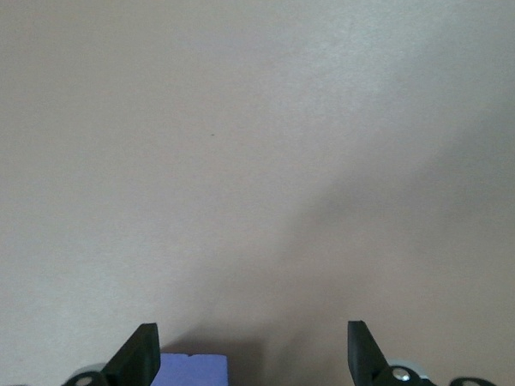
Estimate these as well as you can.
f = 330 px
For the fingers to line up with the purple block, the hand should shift two inches left.
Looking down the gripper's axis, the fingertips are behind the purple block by two inches.
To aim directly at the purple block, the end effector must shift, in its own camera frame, down.
